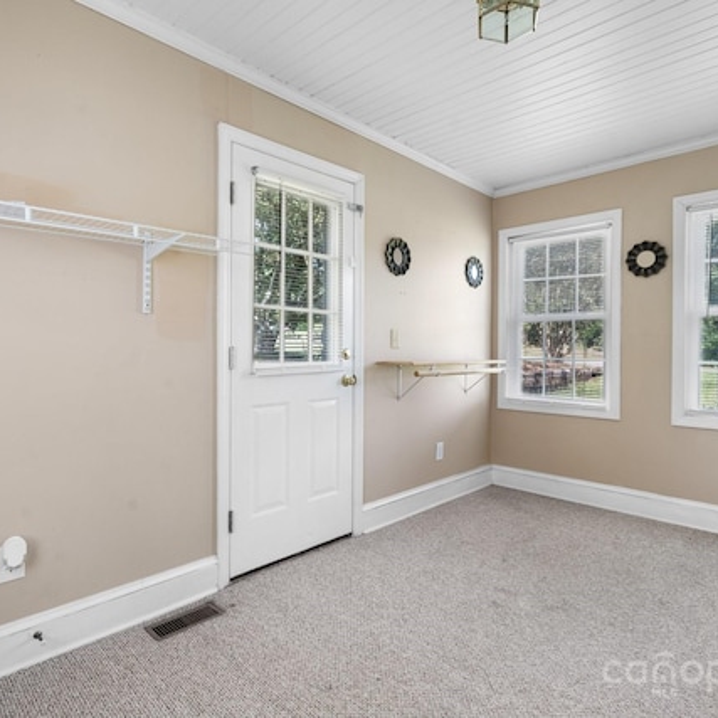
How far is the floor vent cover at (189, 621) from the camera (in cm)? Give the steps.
Opposite edges: (149, 634), (220, 607)
Actual span ≈ 31.4 cm
Span in pixels = √((220 − 149)² + (634 − 607)²) = 76 px
Focal length ≈ 510 px
Distance = focal length × actual span / span in pixels = 510 × 31.4 / 76 = 210.7 cm
